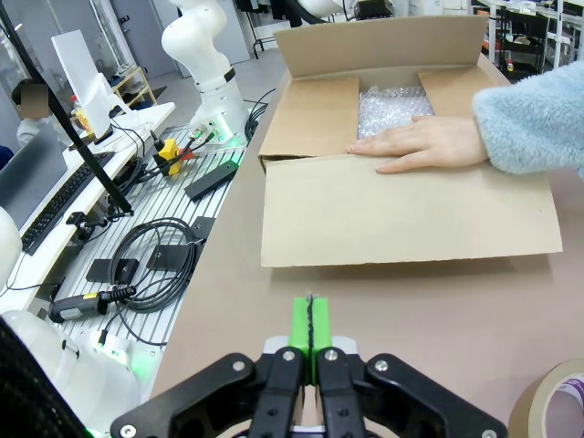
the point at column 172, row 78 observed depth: 423.2 cm
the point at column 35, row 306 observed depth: 66.0 cm
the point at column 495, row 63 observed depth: 239.8 cm
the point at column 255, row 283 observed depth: 39.8 cm
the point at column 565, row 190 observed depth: 36.7 cm
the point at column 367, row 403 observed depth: 9.6 cm
